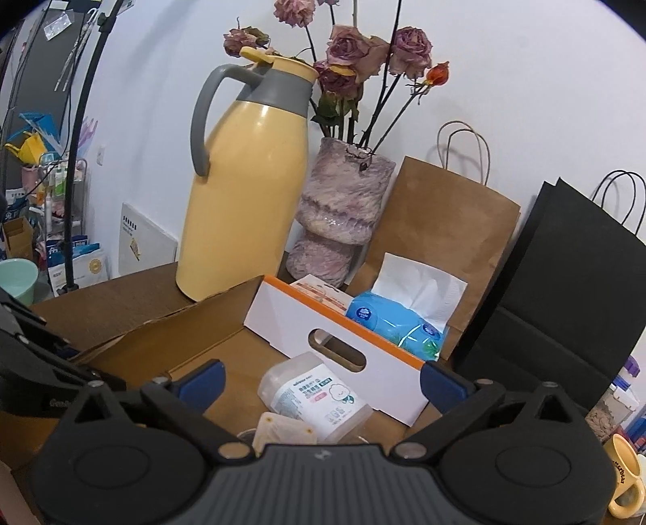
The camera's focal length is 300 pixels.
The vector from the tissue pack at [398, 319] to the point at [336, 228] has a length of seventeen centimetres.
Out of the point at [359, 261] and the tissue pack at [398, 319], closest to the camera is the tissue pack at [398, 319].
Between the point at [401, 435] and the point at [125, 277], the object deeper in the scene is the point at [125, 277].
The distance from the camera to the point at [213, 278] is thirty-four centimetres.
